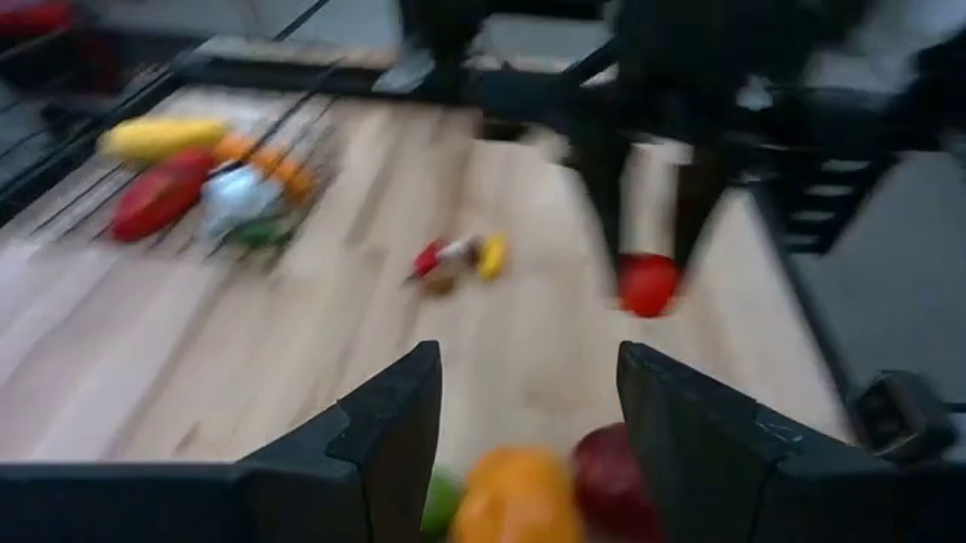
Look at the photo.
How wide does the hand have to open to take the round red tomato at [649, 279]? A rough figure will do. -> 3 cm.
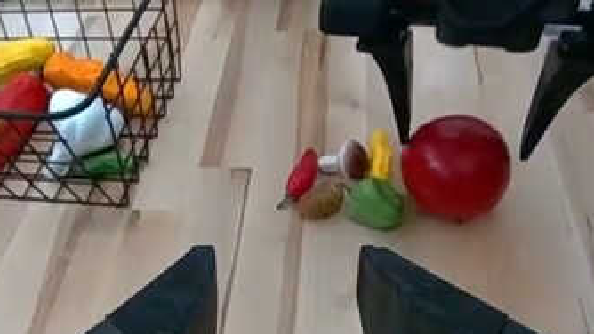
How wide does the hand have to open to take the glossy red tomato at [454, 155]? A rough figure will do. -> 7 cm.
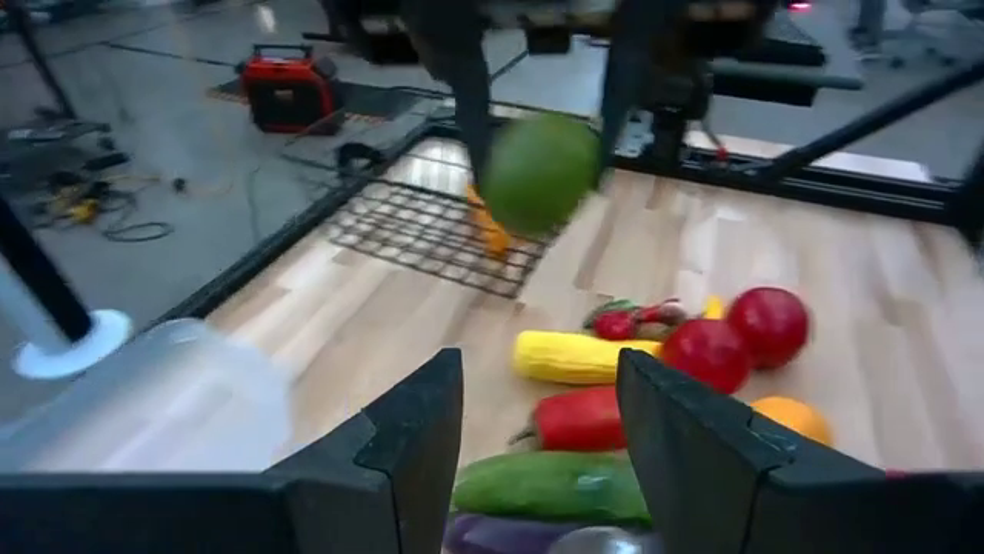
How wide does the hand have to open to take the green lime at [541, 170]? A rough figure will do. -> 4 cm.
